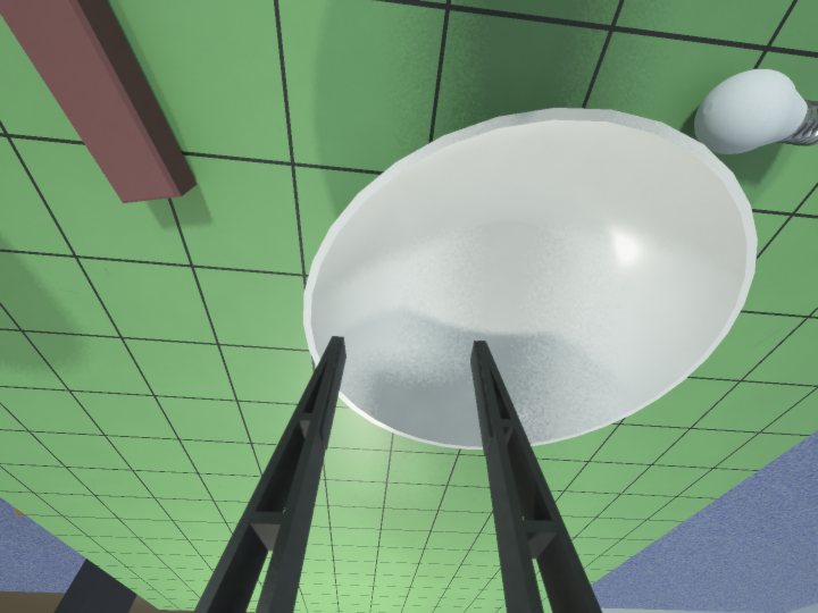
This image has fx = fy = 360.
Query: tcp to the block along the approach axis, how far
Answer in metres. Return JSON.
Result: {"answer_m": 0.061}
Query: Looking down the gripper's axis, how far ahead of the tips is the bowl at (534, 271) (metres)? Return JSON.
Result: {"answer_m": 0.076}
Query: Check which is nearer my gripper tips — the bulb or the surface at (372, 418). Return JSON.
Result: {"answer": "surface at (372, 418)"}
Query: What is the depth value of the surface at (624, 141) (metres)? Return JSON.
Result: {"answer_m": 0.112}
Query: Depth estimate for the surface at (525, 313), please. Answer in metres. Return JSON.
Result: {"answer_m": 0.195}
